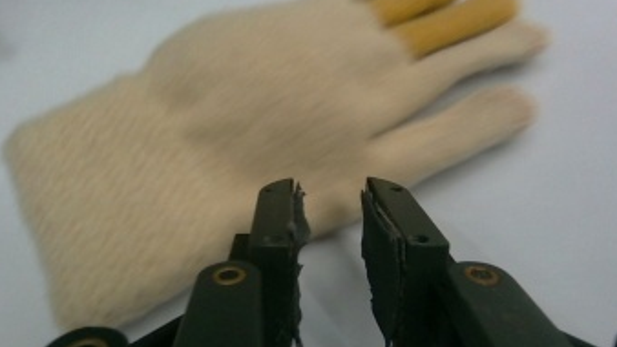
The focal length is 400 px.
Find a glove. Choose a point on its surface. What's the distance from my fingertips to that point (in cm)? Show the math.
Where the fingertips would meet: at (328, 212), depth ≈ 11.2 cm
Glove: at (276, 94), depth ≈ 14.0 cm
Ahead = object depth − fingertip depth = 14.0 − 11.2 = 2.8 cm
Right of the fingertips ≈ -1.6 cm
Down from the fingertips ≈ -4.0 cm
Total distance = √(ahead² + right² + down²) = √(2.8² + (-1.6)² + (-4.0)²) = 5.1 cm
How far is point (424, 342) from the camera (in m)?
0.076
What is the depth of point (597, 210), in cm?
12.9
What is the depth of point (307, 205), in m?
0.117
